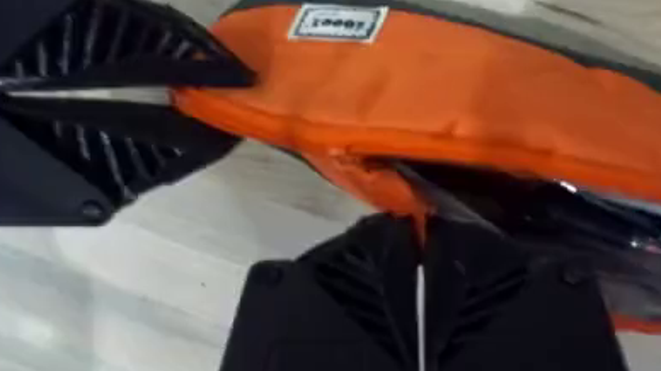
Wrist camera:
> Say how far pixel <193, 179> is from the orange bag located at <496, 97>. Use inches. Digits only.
7.6
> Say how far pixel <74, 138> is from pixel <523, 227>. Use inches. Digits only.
6.5
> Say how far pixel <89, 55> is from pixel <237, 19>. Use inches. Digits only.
2.8
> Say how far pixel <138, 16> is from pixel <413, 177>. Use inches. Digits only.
4.2
